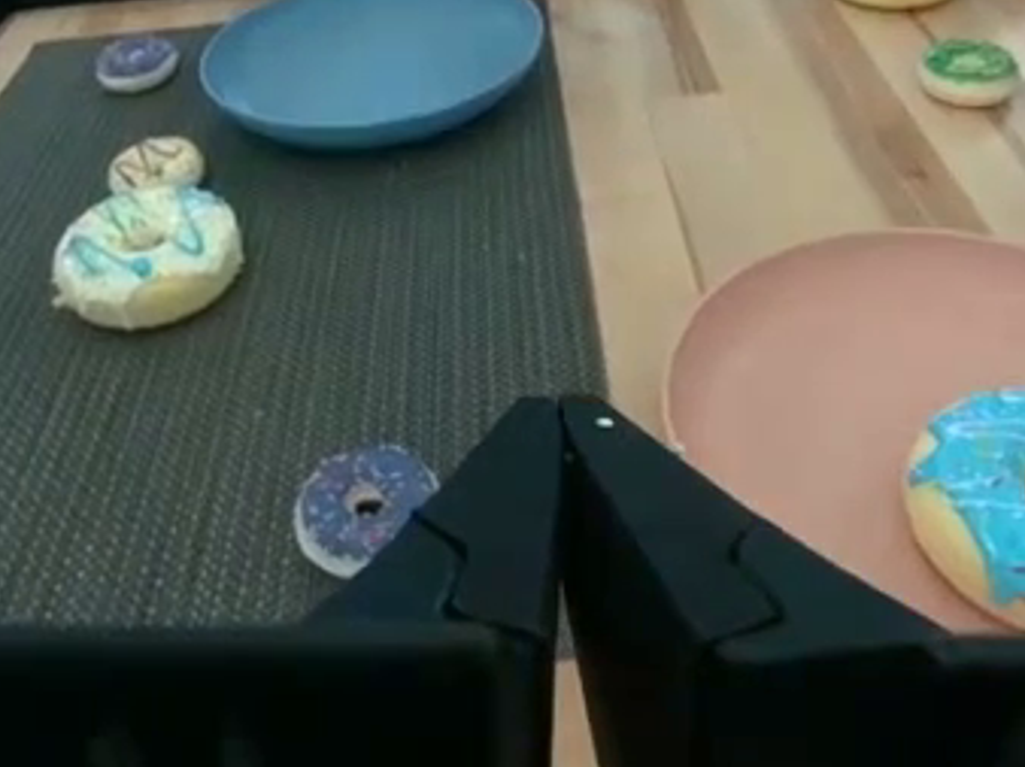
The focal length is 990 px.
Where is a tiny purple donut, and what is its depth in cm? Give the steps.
Pixel: (368, 486)
Opposite edges: (304, 553), (405, 452)
Size in the image = √((405 − 304)² + (553 − 452)²) = 143 px
True size ≈ 4.9 cm
Distance = focal length × true size / size in the image = 990 × 4.9 / 143 = 33.9 cm
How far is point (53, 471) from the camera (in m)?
0.37
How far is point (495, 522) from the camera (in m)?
0.07
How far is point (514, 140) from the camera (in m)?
0.53
